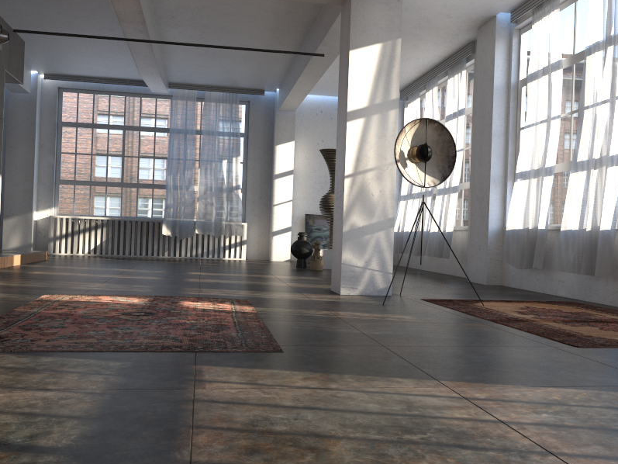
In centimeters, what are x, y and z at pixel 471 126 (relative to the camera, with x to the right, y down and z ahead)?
(287, -185, 1202)

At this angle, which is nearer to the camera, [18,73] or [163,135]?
[18,73]

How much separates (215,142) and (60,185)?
3582 millimetres

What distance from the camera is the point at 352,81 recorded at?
7567 mm

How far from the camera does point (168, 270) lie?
35.9 ft

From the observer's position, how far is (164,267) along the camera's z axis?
11.8m

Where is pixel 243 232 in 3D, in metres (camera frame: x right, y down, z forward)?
(-1.46, 0.01, 15.34)

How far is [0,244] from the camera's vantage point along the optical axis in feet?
50.7

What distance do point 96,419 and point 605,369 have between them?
2574 millimetres

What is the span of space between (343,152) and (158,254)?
9096mm

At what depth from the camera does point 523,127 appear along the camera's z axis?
9.76 metres

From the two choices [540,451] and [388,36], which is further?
[388,36]

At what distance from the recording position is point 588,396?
9.58 feet

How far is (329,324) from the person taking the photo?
5.00 meters

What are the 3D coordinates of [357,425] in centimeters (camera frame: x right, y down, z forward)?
(17, 67, 237)

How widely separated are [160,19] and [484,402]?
31.7ft

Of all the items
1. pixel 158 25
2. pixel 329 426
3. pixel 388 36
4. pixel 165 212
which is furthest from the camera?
pixel 165 212

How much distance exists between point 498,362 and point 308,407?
4.85 feet

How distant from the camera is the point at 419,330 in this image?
4864 mm

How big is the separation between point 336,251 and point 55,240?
980 cm

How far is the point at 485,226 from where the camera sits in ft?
33.3

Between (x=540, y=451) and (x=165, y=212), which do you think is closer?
(x=540, y=451)

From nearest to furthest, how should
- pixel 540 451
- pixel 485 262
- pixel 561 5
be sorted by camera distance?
pixel 540 451 < pixel 561 5 < pixel 485 262
